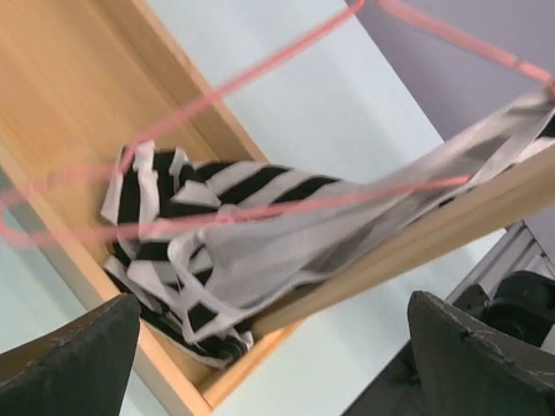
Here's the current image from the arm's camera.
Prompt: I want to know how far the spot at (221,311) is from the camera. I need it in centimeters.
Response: 38.5

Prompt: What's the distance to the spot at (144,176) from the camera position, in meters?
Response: 0.430

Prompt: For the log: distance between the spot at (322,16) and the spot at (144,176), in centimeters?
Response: 48.4

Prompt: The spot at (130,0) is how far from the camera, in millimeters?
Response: 538

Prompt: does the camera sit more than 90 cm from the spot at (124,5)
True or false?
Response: False

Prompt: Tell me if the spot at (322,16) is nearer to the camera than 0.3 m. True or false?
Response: False

